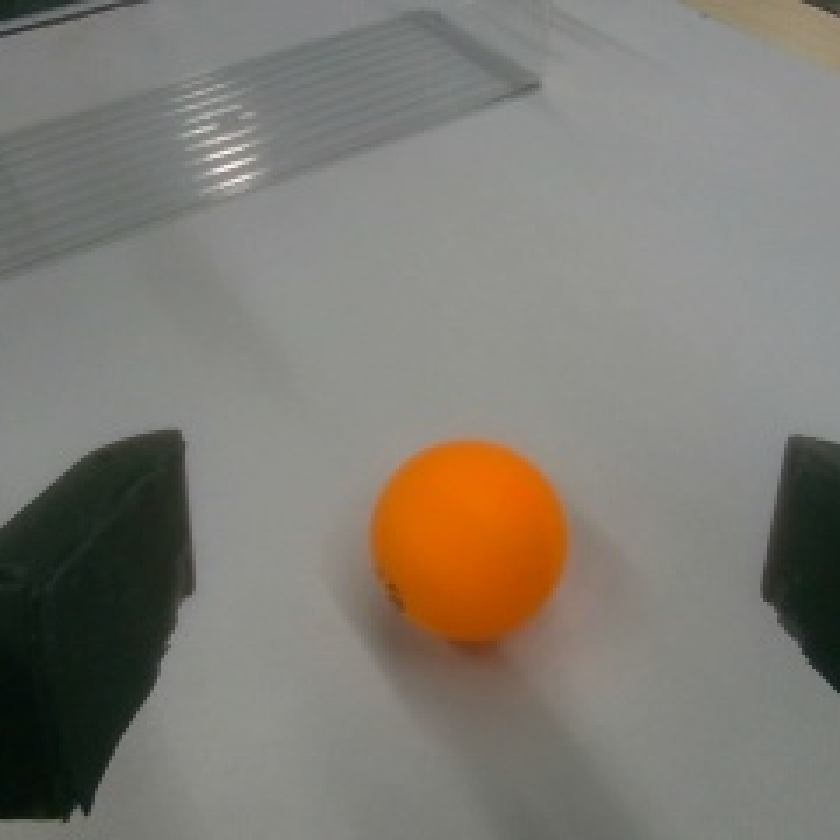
Compared to 8 cm, is the round orange ball wider? nope
Distance of the round orange ball at pixel column 470, row 537 relative to the white table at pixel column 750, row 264 (centimeters)? 15.9 cm or so.
Give me the range from the camera to the white table. I need it in centimeters. I'd estimate 24.4 cm.
Depth reading at the round orange ball (centimeters)? 14.2 cm.
